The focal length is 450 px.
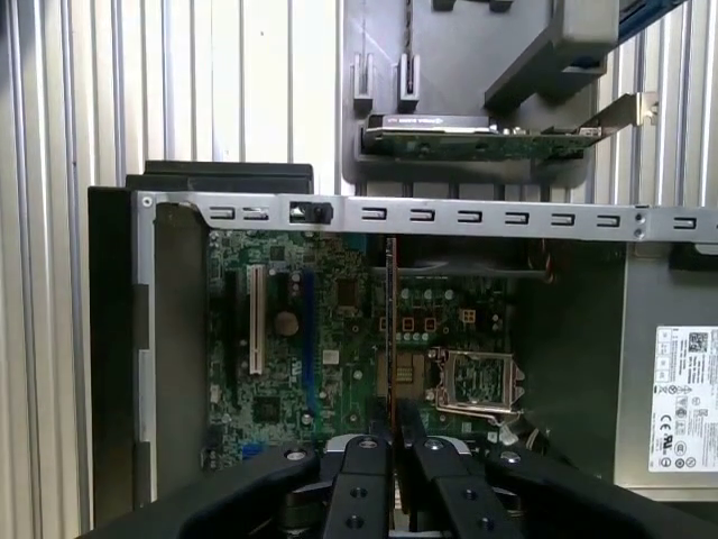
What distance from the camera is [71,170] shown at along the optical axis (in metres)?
0.361

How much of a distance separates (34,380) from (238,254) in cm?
20.7

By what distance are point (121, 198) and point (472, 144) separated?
224 mm

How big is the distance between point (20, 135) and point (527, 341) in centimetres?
44.1

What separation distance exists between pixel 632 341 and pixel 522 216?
0.093 metres

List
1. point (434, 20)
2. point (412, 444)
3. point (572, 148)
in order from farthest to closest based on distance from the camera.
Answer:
point (434, 20)
point (572, 148)
point (412, 444)

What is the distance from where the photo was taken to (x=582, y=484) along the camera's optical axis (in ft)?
0.307

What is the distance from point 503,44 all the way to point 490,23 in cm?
2.0

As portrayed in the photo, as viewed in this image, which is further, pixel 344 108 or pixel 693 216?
pixel 344 108

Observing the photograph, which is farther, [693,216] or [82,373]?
[82,373]

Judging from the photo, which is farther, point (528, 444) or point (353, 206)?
point (528, 444)

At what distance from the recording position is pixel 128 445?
0.683 ft

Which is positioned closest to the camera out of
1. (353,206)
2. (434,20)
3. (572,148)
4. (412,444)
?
(412,444)

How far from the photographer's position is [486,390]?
1.197 feet

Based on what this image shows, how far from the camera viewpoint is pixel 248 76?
0.361m

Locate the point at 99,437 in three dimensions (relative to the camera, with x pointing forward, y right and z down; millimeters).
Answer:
(207, -123, 77)

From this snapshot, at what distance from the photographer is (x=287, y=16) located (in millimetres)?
359

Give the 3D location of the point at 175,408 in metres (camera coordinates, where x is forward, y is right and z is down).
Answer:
(0.305, -0.127, 0.092)

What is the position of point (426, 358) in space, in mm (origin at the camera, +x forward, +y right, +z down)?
(367, 55, 69)

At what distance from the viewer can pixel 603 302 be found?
0.801 feet

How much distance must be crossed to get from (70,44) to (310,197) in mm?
301

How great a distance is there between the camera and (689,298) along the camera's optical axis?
226mm

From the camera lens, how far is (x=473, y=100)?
361mm
